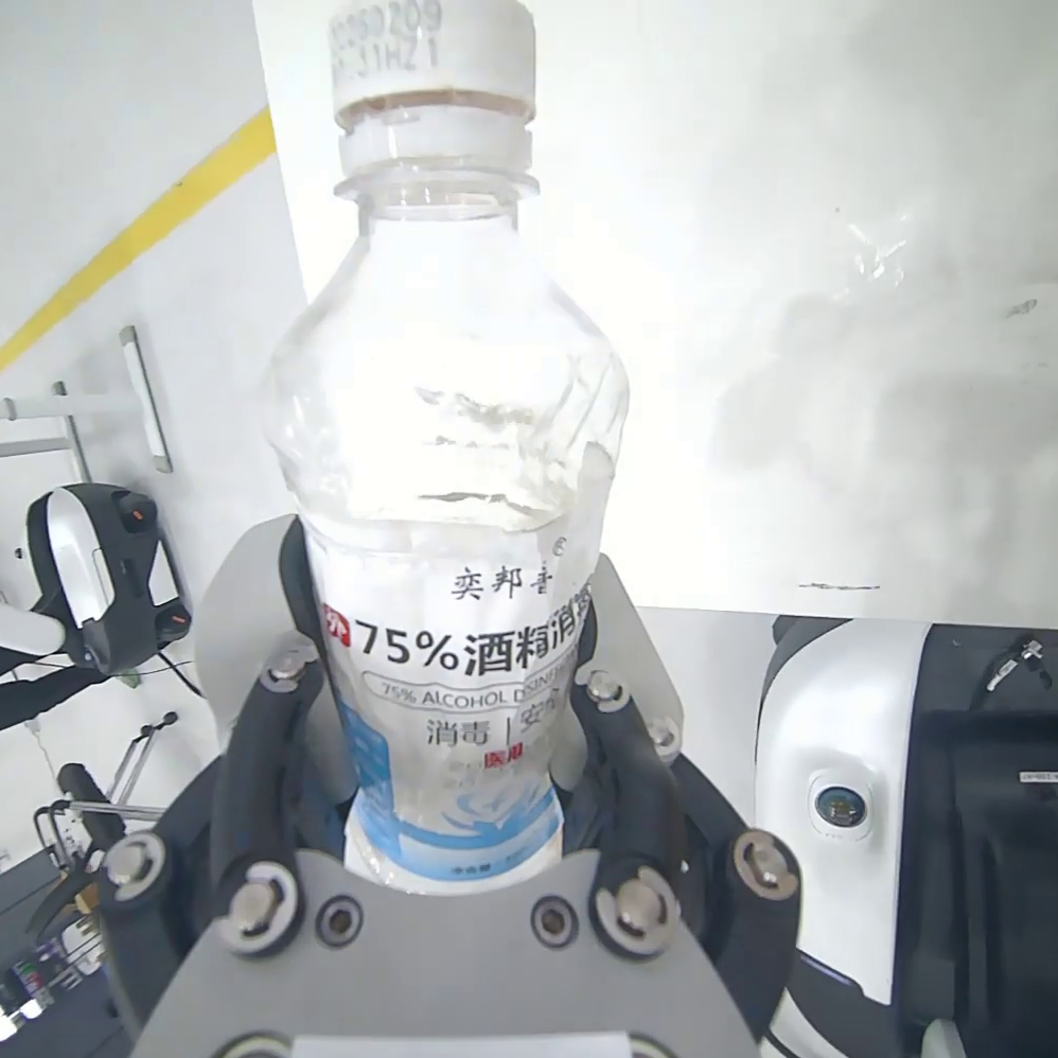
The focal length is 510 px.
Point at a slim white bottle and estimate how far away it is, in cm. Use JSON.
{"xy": [446, 409], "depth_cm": 7.3}
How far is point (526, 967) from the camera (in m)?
0.05
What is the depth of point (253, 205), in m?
1.21
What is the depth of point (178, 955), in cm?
6.3
